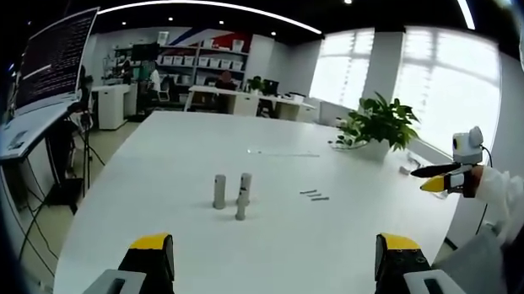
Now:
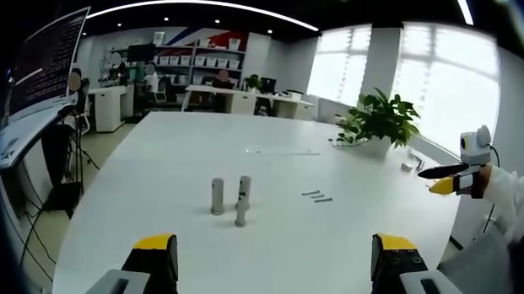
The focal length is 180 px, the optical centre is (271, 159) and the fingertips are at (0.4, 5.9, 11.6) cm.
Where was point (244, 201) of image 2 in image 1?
[245, 197]
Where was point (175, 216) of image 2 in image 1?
[177, 212]
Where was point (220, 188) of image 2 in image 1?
[222, 184]
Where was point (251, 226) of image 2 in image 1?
[251, 220]
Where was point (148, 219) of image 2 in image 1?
[151, 214]
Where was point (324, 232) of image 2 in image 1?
[321, 229]
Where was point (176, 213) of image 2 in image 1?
[178, 209]
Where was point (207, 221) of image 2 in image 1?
[209, 215]
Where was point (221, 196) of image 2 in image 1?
[223, 192]
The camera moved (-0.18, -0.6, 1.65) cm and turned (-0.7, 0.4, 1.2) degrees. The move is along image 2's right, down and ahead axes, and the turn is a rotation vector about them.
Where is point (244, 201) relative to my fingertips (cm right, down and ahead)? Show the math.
Same point in image 1: (245, 197)
Lens distortion: small
Without the rotation = (245, 197) rotated by (0.7, -0.4, -1.2) degrees = (245, 195)
Parallax in y = 195 - 201 = -6 px, too small to triangulate
Estimated depth ≈ 26.7 cm
Right of the camera ≈ -4.2 cm
Down from the camera ≈ 6.4 cm
From the fingertips = (right, down, depth) - fingertips = (-4.2, 6.4, 26.7) - (0.4, 5.9, 11.6) = (-4.6, 0.5, 15.1) cm
Is that point where the fingertips would close? no
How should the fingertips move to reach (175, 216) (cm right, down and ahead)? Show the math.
Same point in image 1: (177, 212)
Lens distortion: too large to triangulate
Estimated depth ≈ 26.6 cm
Right of the camera ≈ -16.7 cm
Down from the camera ≈ 9.8 cm
From the fingertips = (right, down, depth) - fingertips = (-16.7, 9.8, 26.6) - (0.4, 5.9, 11.6) = (-17.1, 3.9, 15.0) cm
Is that point where the fingertips would close? no
